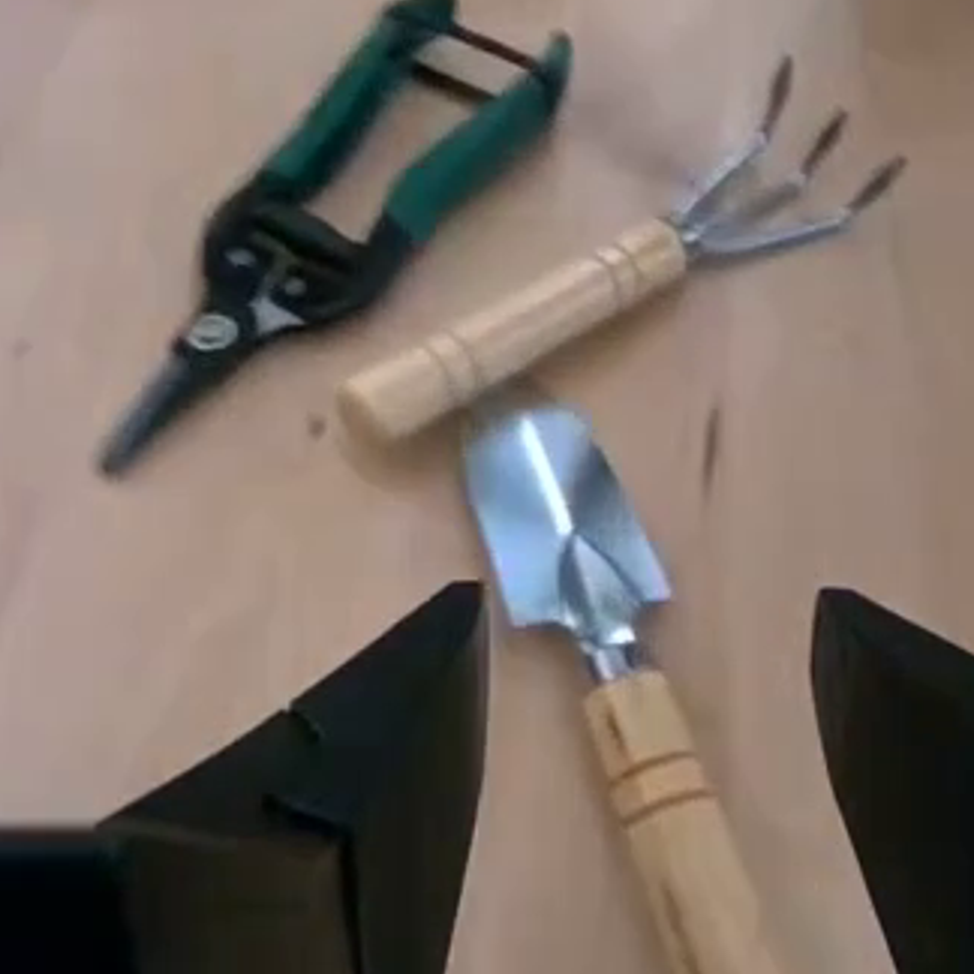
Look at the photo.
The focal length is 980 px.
[request] Lateral offset, tool tip to the wooden-handled trowel at x=605, y=635?
[reply] Roughly 0.003m to the left.
[request] The wooden-handled trowel at x=605, y=635: still ahead of the fingertips after they advance 0.1m in the direction they face? Return a boolean.
[reply] False
[request] What's the tool-frame vertical offset between the gripper's line and the wooden-handled trowel at x=605, y=635?
[reply] Jog 0.040m down.
